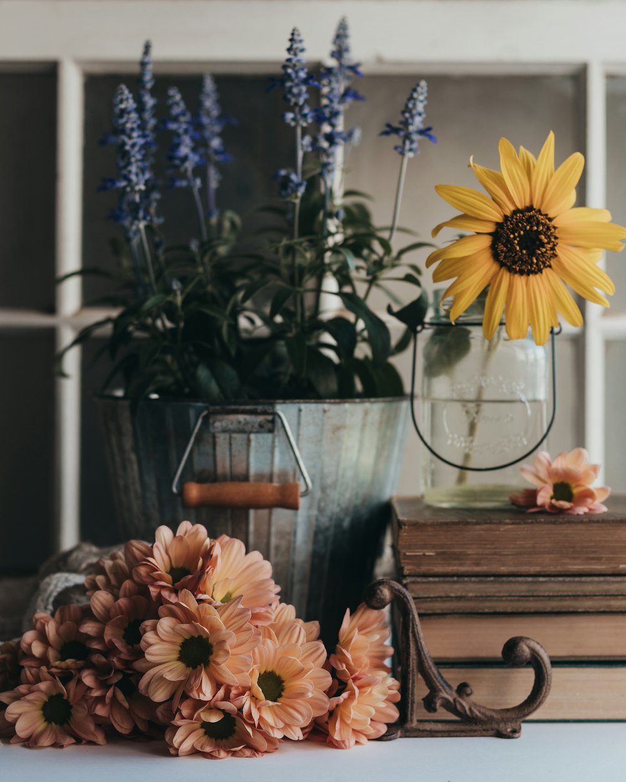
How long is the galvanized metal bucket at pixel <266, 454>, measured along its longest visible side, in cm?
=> It's about 22.6 cm long.
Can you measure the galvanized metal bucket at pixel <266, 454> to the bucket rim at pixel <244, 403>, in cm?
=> Looks like 4.2 cm.
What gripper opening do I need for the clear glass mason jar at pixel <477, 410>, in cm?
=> Around 10.1 cm across.
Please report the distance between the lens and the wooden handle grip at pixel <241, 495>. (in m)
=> 0.861 m from the camera.
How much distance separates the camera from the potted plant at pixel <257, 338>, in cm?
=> Close to 96.6 cm.
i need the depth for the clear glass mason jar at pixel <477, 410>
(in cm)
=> Maybe 90.6 cm.
